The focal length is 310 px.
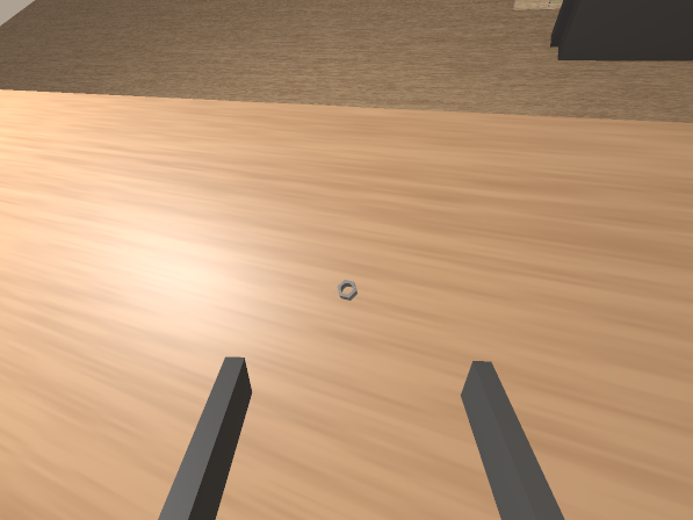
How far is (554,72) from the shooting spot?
1.386 meters

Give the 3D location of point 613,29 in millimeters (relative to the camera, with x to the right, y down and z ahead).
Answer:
(1098, -948, 1255)

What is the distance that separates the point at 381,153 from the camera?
0.221 metres

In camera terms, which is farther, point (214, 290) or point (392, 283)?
point (214, 290)

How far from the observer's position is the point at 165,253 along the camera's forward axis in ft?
0.708

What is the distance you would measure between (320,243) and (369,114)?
0.118m

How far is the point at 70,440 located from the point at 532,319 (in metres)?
0.244

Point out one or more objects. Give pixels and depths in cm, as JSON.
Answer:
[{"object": "nut", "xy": [344, 286], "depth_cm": 17.6}]

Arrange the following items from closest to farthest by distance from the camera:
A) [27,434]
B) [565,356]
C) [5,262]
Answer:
[565,356], [27,434], [5,262]

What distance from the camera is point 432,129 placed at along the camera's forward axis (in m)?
0.222

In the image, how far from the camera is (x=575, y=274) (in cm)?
15.7

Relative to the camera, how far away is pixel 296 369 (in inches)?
6.40

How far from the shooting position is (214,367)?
0.172 m

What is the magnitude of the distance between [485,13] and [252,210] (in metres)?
2.152

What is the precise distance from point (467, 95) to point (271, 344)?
160.1 centimetres

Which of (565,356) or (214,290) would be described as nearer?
(565,356)

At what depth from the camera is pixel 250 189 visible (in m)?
0.229

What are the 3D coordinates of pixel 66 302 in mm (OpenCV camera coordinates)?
(-185, 28, 212)
